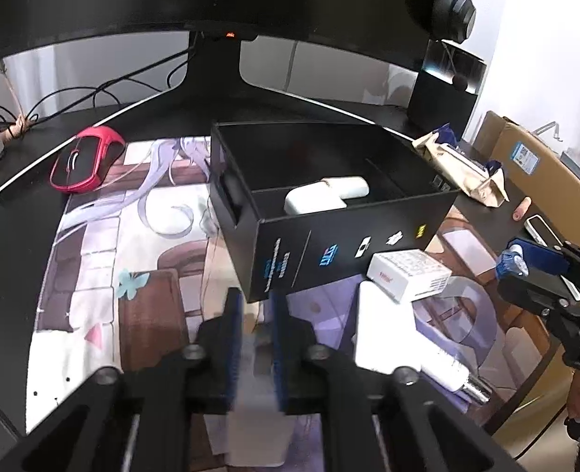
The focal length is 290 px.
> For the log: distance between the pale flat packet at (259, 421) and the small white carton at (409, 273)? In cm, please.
13.6 centimetres
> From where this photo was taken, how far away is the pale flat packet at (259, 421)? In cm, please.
9.1 centimetres
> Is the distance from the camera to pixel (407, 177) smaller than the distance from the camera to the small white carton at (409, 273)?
no
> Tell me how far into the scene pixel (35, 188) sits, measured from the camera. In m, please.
0.216 metres
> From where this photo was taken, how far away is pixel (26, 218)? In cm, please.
18.6 centimetres
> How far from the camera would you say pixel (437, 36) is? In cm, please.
32.5 centimetres
